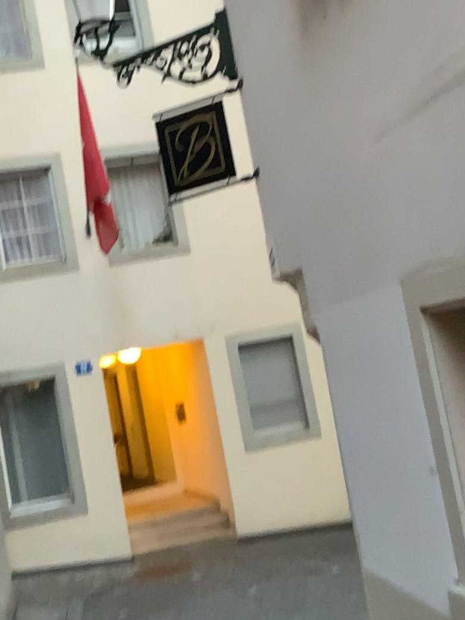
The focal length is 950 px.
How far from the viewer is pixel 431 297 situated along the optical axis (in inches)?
130

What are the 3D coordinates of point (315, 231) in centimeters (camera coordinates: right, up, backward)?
(40, 38, -459)

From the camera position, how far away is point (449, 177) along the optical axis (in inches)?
121

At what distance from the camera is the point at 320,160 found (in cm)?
434

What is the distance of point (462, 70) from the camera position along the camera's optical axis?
9.42 ft

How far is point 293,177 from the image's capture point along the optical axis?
484cm

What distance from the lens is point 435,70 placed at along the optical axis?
3042 millimetres

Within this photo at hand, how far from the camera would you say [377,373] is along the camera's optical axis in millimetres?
3988

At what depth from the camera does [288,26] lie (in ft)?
14.3

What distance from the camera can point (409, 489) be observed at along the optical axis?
12.9ft
